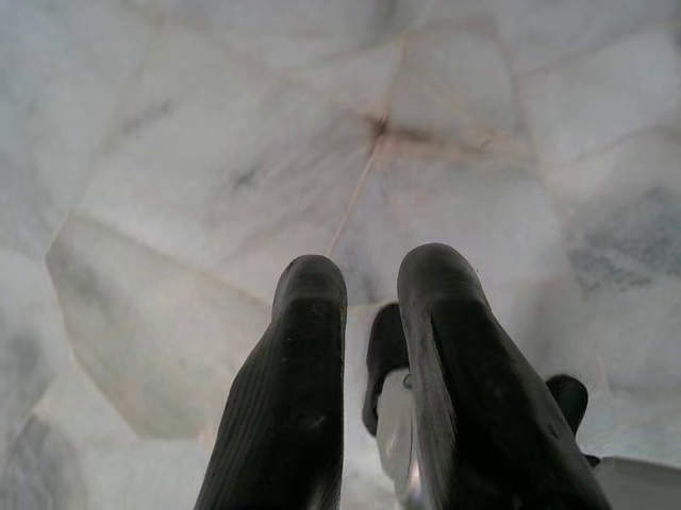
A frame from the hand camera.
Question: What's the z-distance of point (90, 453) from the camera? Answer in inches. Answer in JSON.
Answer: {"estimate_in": 25.5}

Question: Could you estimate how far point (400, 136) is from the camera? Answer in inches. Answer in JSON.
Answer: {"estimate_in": 25.9}

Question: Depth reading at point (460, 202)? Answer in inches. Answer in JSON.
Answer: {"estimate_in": 25.9}

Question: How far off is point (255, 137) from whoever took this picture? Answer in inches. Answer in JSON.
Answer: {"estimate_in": 25.7}

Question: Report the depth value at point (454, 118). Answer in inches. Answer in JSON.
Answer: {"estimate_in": 26.1}

